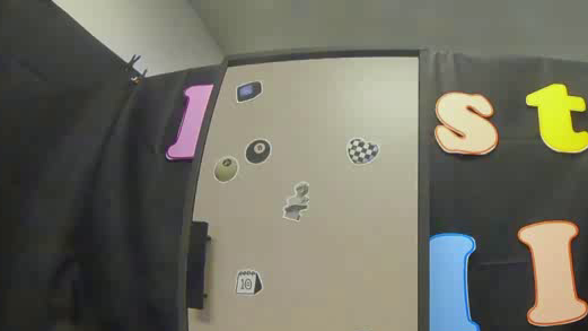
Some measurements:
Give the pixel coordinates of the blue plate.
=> No blue plate in view, so I can't say.
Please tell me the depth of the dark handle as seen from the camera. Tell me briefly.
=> About 20.7 in from the camera.
